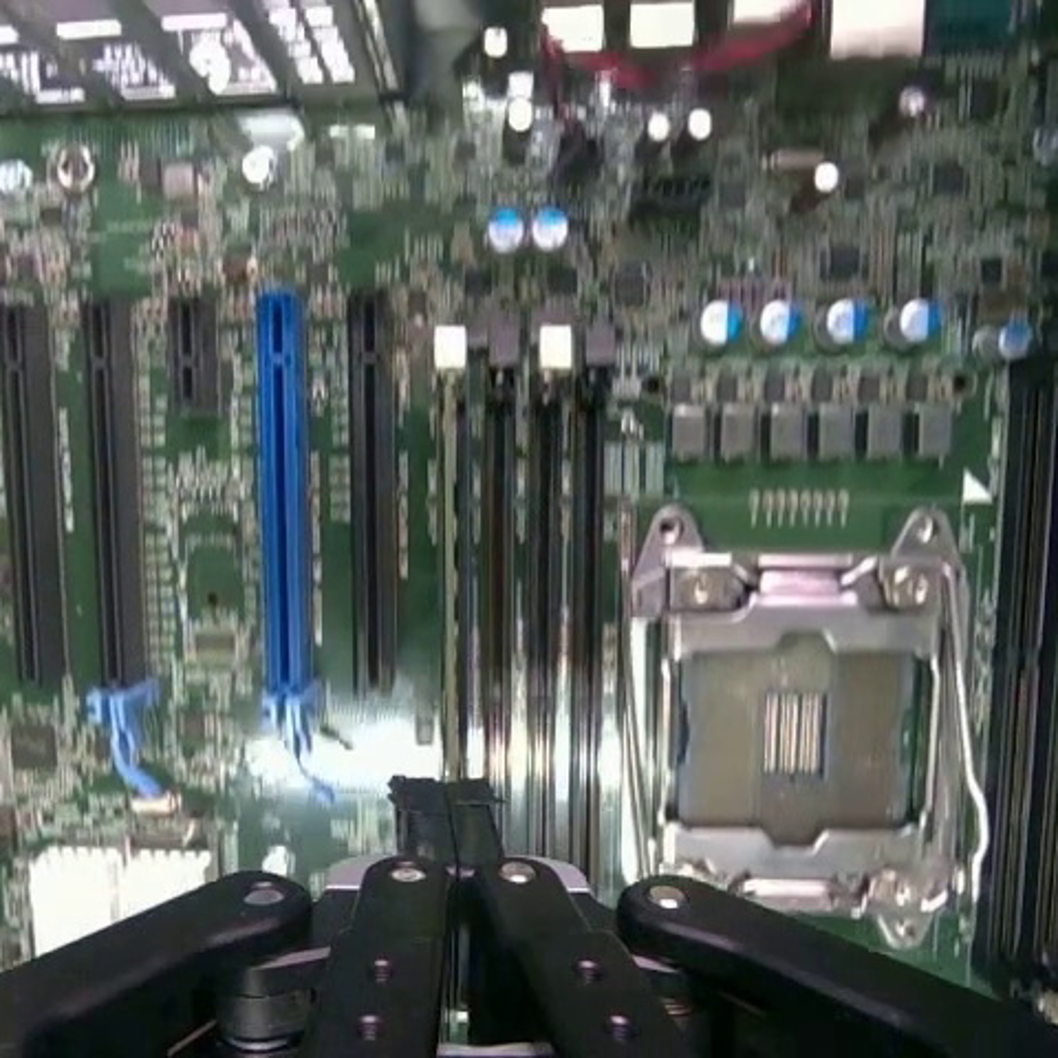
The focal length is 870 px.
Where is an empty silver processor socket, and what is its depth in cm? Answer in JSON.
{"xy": [796, 717], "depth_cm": 19.8}
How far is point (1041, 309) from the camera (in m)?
0.186
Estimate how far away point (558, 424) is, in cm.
19.5
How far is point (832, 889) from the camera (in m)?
0.200
